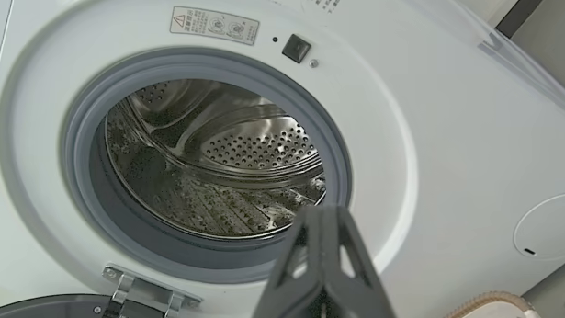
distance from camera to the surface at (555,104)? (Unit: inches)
about 18 in
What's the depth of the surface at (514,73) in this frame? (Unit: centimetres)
about 43 cm
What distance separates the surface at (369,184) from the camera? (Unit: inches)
about 21 in
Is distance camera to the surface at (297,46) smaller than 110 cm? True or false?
true
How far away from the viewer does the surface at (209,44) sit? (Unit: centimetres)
about 46 cm
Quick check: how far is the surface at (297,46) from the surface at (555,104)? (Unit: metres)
about 0.27 m
